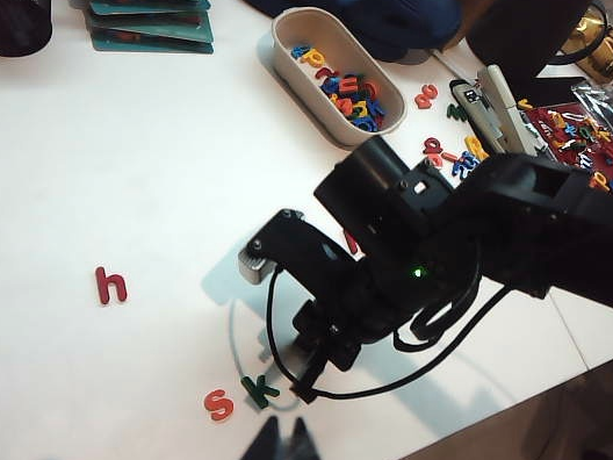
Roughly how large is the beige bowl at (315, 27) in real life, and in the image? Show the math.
Physical span ≈ 18.6 cm
Edges: (281, 13), (383, 134)
Span in the image = √((383 - 281)² + (134 - 13)²) = 158 px
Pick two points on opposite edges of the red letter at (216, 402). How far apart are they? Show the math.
Physical span ≈ 2.4 cm
Edges: (211, 393), (226, 418)
Span in the image = √((226 - 211)² + (418 - 393)²) = 29 px
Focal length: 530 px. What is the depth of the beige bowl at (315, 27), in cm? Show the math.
Depth = focal length · physical span / span in the image = 530 · 18.6 / 158 = 62.4 cm
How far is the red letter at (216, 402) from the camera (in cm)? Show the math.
Depth = focal length · physical span / span in the image = 530 · 2.4 / 29 = 43.9 cm
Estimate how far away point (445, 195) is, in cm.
32.9
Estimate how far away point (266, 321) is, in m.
0.475
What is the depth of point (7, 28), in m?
0.493
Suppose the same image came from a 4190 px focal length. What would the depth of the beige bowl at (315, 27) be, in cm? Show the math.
Depth = focal length · physical span / span in the image = 4190 · 18.6 / 158 = 493.3 cm
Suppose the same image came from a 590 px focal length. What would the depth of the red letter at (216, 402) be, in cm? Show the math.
Depth = focal length · physical span / span in the image = 590 · 2.4 / 29 = 48.8 cm
